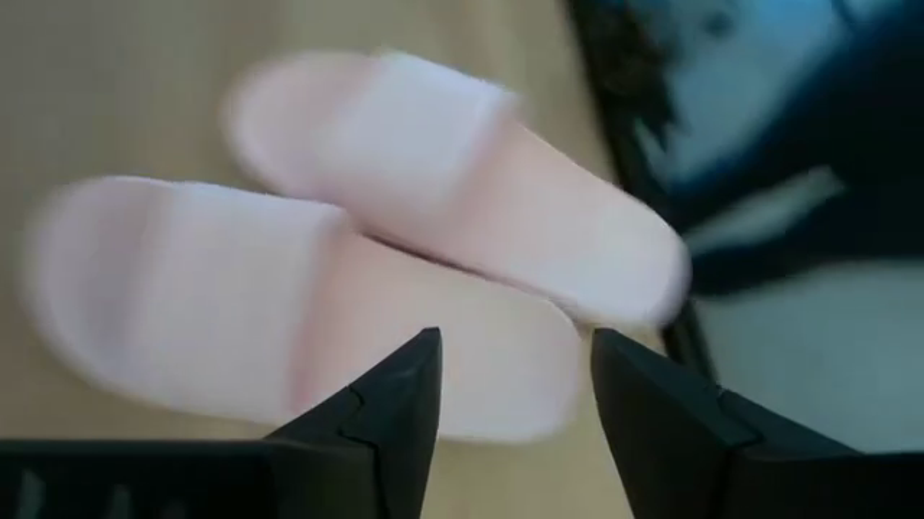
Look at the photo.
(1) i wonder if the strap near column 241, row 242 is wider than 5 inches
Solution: nope
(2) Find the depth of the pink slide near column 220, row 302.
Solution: 17.1 centimeters
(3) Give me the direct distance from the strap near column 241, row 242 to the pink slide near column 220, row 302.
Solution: 2.3 centimeters
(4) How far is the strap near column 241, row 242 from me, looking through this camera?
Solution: 17.5 centimeters
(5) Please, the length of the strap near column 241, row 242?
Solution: 8.4 centimeters
